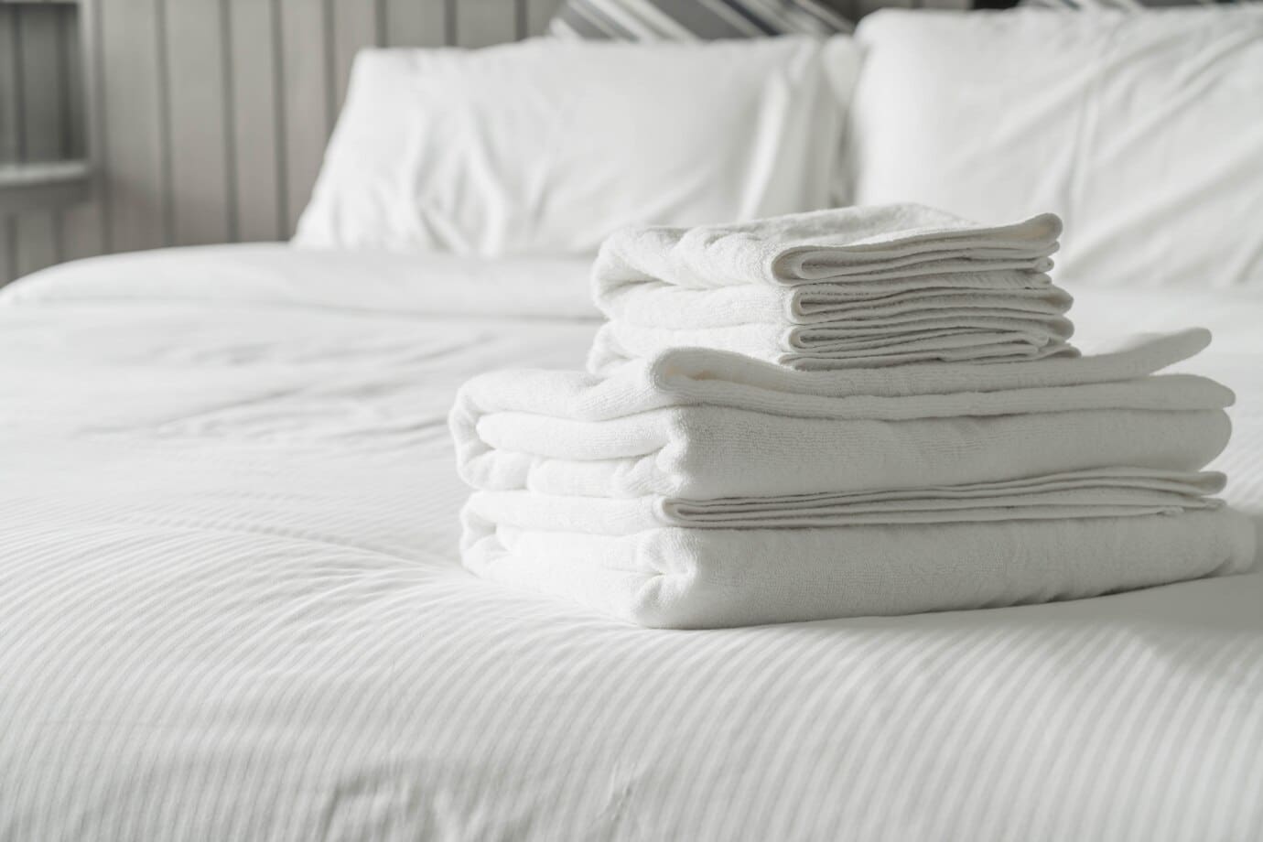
the stack of folded white towels near 844,432 actual length: 44.4 centimetres.
est. length of the folded towel near 854,565: 44.3 centimetres.
the white pillow near 576,140 → the folded towel near 854,565 length: 124.9 centimetres.
distance from camera to the folded towel near 854,565: 118.9 centimetres.
